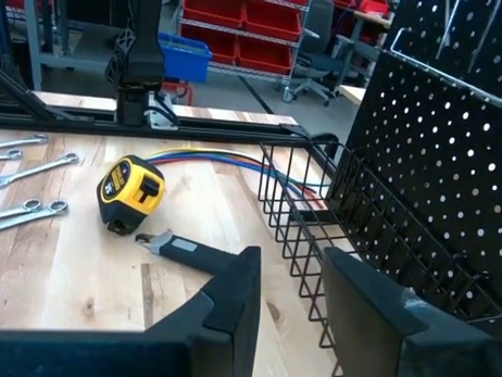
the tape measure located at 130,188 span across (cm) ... 9
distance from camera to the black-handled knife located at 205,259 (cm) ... 41
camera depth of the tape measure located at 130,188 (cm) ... 41
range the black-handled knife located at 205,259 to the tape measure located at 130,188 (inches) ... 5
